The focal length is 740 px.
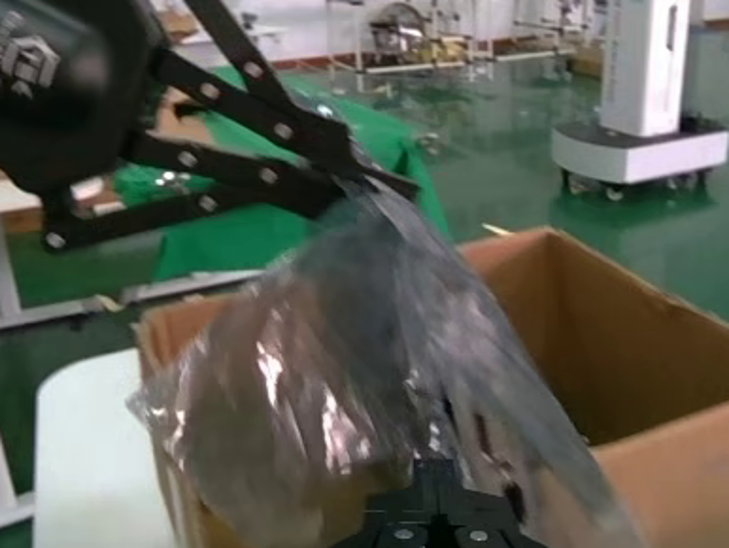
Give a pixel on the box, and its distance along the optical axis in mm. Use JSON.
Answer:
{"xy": [690, 392], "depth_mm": 457}

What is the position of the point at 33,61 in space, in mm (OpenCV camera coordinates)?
(-103, -66, 227)

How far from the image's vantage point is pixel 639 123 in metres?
3.019

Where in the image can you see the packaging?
[331,375]

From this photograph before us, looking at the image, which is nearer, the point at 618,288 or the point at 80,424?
the point at 618,288

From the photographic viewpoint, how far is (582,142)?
3059 millimetres

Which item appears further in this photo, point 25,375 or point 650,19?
point 650,19

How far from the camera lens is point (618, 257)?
2.616 meters

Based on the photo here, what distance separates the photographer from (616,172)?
298.5cm

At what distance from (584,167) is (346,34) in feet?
11.957

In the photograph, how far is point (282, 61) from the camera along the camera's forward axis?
6.184 m

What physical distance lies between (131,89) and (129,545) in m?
0.386

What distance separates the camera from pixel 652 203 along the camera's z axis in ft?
10.203

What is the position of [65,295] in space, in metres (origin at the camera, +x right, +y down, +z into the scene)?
(-1.009, 0.070, 2.544)

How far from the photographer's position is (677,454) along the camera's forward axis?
1.128 ft

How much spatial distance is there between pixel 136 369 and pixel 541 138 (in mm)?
3754

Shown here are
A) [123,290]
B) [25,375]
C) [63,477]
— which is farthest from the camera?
[123,290]

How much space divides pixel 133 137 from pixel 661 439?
0.260 metres

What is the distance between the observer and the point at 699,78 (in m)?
5.470
